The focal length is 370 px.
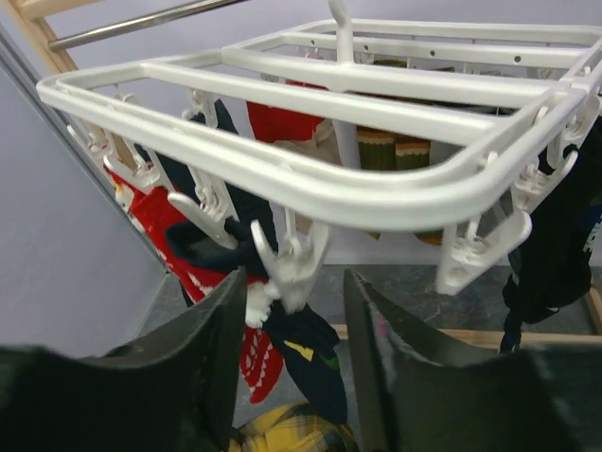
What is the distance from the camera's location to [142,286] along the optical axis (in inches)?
36.14

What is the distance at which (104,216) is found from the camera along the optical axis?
81.8 centimetres

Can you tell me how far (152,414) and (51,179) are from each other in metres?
0.806

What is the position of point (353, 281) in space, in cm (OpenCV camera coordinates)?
(1.8, 1.9, 12.8)

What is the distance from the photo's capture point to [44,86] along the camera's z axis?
256mm

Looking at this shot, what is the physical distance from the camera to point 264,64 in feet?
1.128

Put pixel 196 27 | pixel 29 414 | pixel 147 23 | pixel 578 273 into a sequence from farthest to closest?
pixel 196 27, pixel 578 273, pixel 147 23, pixel 29 414

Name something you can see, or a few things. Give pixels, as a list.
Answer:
- clip [294, 264]
- hanger [311, 184]

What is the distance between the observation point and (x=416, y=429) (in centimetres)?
6.3

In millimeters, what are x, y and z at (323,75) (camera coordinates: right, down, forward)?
(18, -122, 298)

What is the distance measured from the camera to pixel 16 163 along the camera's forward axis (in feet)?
2.124

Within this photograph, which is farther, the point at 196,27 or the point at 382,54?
the point at 196,27

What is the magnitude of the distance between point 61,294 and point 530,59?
823mm

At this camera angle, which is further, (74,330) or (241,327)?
(74,330)

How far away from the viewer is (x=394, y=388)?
0.241ft

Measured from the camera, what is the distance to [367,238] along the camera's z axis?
0.753m

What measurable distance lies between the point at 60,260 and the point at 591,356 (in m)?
0.850

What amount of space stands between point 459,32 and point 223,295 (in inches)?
13.87
